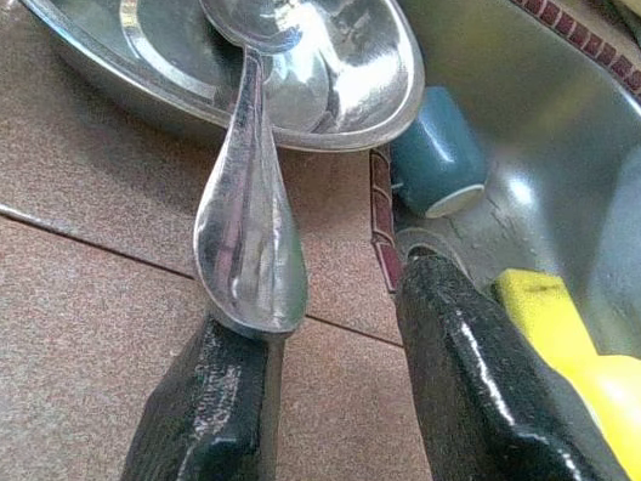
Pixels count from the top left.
**Let me check the distance from the surface at x=596, y=94 to the surface at x=61, y=131.**
47.3 cm

**Guess how far the surface at x=356, y=309 is from the lens.**
14.6 cm

**From this vantage point, how far off is the surface at x=596, y=94?**
45.8 cm

